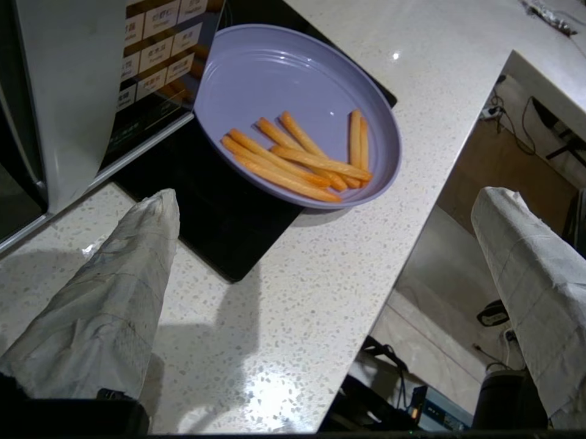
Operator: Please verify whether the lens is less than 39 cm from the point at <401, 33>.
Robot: nope
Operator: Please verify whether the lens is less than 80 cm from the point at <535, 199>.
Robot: nope
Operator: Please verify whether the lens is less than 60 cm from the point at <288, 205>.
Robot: yep
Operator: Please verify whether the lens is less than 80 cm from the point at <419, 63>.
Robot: yep
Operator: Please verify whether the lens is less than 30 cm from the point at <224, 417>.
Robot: yep
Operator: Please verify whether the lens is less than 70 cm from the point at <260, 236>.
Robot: yep
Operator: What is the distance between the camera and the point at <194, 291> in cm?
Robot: That's 25.8 cm.
